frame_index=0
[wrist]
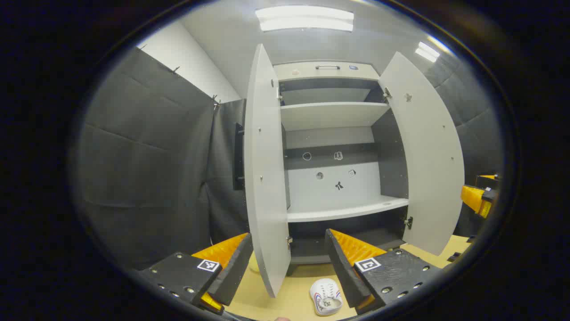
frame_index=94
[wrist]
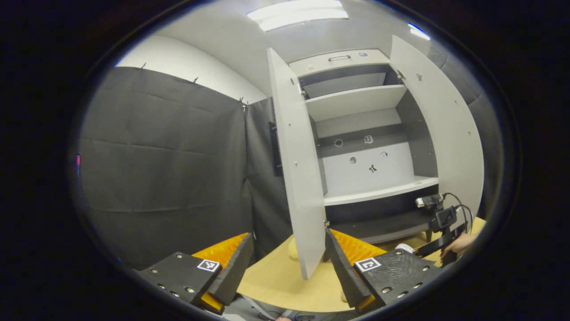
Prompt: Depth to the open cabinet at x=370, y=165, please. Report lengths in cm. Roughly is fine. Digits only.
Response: 69

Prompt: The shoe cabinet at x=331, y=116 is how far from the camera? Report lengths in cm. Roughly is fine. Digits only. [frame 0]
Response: 65

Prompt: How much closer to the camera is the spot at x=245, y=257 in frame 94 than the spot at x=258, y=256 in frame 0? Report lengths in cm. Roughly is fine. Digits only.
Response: 9

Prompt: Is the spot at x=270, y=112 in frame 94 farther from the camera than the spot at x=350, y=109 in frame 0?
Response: yep

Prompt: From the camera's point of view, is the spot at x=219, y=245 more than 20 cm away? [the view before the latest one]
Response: nope

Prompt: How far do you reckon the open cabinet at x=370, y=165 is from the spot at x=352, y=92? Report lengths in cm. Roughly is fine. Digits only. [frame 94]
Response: 45

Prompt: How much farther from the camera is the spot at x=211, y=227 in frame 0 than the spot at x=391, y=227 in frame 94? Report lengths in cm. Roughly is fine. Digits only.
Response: 56

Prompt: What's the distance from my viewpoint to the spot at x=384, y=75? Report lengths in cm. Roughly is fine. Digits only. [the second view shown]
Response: 52

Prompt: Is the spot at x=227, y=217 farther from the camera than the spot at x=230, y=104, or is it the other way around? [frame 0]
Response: spot at x=230, y=104

